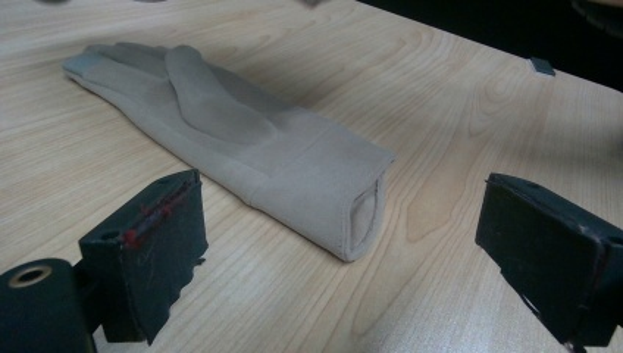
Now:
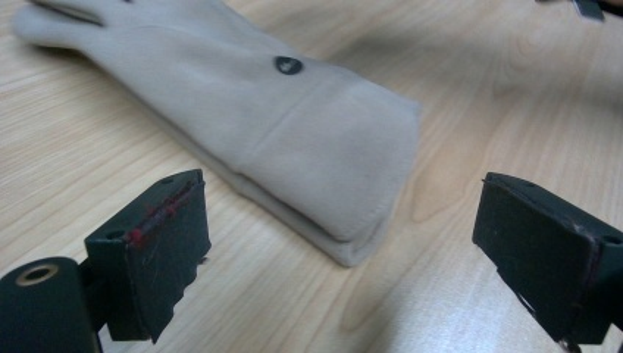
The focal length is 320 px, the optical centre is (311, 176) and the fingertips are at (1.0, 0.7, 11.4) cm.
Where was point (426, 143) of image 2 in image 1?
[415, 175]
